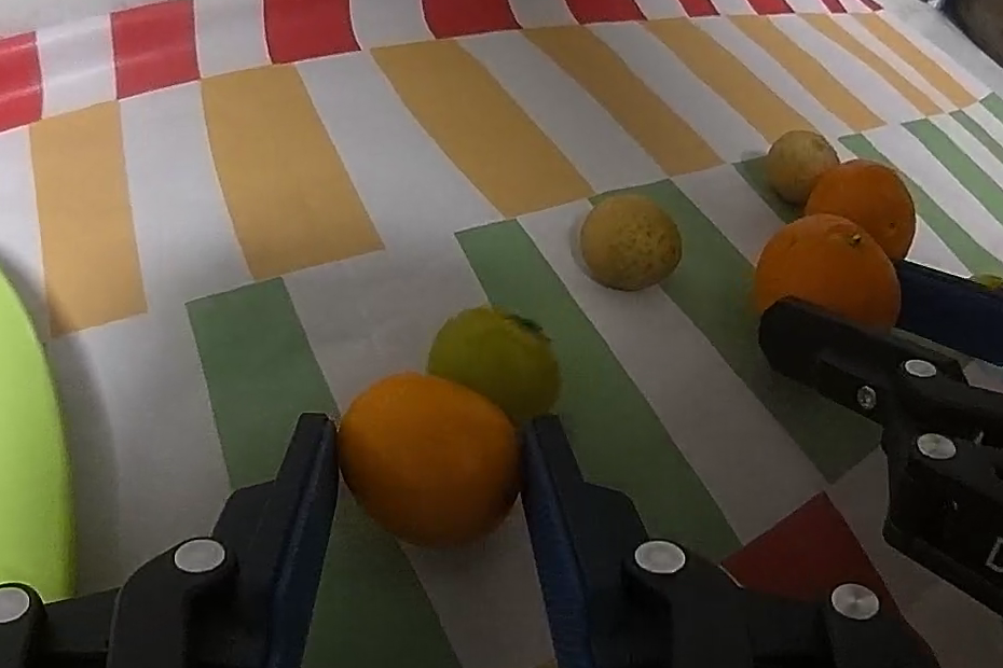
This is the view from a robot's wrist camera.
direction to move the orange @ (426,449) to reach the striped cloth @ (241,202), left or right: left
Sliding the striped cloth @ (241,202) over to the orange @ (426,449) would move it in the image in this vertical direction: down.
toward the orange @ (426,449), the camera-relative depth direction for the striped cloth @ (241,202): closer
